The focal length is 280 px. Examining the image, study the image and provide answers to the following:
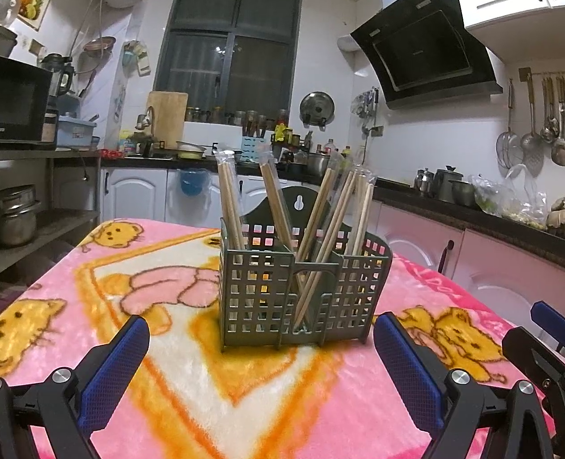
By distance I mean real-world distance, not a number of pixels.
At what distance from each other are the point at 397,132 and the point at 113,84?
78.14 inches

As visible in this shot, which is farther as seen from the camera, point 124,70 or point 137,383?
point 124,70

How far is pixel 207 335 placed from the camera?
0.901 feet

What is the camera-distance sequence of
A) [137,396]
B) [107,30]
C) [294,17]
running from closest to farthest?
[137,396] < [107,30] < [294,17]

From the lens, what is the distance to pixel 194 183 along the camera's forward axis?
144.1cm

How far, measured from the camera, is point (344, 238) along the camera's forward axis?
34.1 cm

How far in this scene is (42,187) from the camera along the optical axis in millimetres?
1171

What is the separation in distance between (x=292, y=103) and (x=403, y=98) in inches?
38.54

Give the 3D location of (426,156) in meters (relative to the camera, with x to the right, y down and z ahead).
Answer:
(0.826, -0.419, 1.390)

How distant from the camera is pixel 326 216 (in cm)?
29.6

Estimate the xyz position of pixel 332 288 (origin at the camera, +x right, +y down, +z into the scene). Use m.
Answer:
(0.051, 0.059, 0.273)

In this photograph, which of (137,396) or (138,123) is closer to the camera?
(137,396)

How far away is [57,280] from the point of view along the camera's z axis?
301 millimetres

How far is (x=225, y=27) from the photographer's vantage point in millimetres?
1948

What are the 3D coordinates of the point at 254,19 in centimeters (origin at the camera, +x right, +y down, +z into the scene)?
(-20.0, -192.9, 198.8)

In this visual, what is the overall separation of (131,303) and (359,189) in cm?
32.2

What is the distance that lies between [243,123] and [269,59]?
677 millimetres

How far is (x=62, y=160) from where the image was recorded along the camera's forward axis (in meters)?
1.244

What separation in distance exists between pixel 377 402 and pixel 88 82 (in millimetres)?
2164

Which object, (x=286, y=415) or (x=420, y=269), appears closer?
(x=286, y=415)

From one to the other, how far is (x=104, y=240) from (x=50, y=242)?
2.894ft

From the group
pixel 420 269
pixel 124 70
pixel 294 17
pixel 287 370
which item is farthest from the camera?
pixel 294 17

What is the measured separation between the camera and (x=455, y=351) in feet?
0.939
